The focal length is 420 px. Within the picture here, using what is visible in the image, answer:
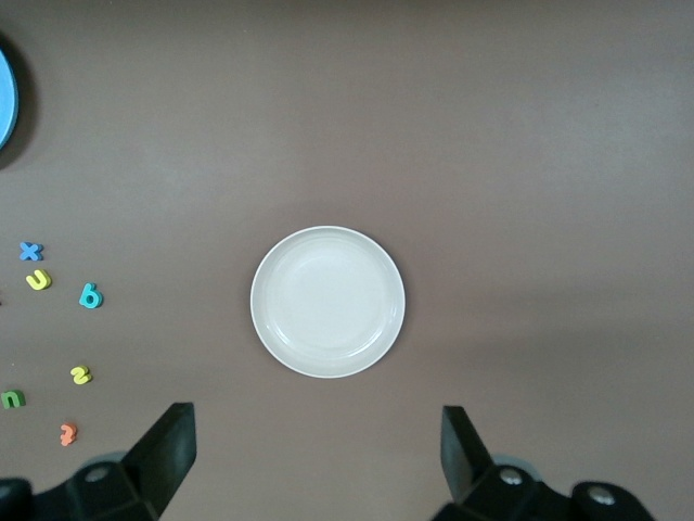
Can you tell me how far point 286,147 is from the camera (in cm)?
54.1

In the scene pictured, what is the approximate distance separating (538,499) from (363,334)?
1.519 ft

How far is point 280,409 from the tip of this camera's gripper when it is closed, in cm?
45.1

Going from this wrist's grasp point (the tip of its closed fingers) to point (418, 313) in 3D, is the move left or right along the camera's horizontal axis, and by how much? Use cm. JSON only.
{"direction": "right", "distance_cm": 10.2}

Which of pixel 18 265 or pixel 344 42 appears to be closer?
pixel 344 42

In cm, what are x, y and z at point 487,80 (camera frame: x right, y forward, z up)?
(17.3, 52.4, 22.8)

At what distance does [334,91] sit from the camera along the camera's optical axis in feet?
1.742

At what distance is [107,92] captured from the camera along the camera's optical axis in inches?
21.24

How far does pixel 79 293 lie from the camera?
1.877ft

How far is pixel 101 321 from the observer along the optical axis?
576 mm

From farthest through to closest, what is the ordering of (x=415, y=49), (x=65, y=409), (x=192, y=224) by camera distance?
1. (x=65, y=409)
2. (x=192, y=224)
3. (x=415, y=49)

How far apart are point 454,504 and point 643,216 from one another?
1.913 feet

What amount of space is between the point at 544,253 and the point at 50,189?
661mm

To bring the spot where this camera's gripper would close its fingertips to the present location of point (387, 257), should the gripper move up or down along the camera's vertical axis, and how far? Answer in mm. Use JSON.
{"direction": "up", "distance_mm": 65}

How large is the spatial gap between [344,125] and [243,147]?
0.133 m

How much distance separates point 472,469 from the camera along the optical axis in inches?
4.47

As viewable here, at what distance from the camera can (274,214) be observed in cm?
55.1

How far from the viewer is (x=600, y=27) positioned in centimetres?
51.3

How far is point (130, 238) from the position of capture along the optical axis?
0.561 meters

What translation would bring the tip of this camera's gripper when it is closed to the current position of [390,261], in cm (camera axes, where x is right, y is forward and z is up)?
(6.3, 36.9, 6.1)

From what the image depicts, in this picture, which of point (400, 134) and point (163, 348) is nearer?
point (400, 134)

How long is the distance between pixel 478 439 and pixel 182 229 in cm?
51.6

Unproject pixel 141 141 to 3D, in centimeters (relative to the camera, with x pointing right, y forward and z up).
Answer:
(-27.2, 54.5, 15.8)

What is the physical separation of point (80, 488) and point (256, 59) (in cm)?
53.3

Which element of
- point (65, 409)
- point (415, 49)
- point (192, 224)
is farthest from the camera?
point (65, 409)

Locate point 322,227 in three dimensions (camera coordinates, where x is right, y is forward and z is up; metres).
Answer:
(-0.034, 0.528, 0.044)
